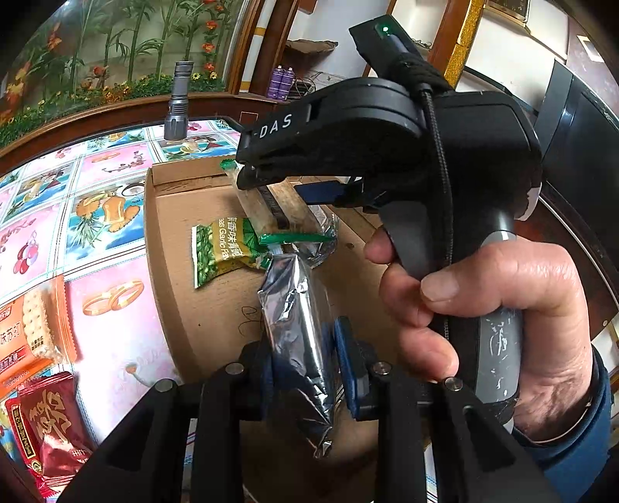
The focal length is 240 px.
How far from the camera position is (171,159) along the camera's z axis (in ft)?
0.937

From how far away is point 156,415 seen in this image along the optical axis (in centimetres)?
4.7

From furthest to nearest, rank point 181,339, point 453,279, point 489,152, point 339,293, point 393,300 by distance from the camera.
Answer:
point 339,293 > point 181,339 > point 393,300 > point 453,279 > point 489,152

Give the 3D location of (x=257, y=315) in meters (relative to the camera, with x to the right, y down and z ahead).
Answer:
(-0.034, 0.036, 0.151)

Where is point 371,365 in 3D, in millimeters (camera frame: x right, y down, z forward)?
(23, 39, 80)

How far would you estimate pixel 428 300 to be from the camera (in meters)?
0.075

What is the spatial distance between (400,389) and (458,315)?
0.106ft

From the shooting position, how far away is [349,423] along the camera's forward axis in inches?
4.44

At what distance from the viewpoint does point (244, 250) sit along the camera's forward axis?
154mm

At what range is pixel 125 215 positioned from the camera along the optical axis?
0.596 feet

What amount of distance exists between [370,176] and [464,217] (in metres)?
0.048

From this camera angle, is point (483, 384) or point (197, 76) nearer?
point (483, 384)

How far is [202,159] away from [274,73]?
129.4cm

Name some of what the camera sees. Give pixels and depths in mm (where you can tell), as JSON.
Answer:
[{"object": "green pea packet", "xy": [221, 248], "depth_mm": 146}, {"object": "orange cracker pack", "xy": [27, 337]}, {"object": "open cardboard box", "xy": [174, 217], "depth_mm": 197}, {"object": "red packet", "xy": [47, 426]}, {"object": "silver foil packet", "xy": [294, 310]}, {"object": "grey flashlight", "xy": [178, 101], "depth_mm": 299}]

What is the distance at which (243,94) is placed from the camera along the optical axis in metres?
1.123

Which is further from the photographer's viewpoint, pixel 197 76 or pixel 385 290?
pixel 197 76

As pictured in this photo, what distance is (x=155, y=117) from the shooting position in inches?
32.48

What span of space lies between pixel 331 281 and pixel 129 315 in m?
0.155
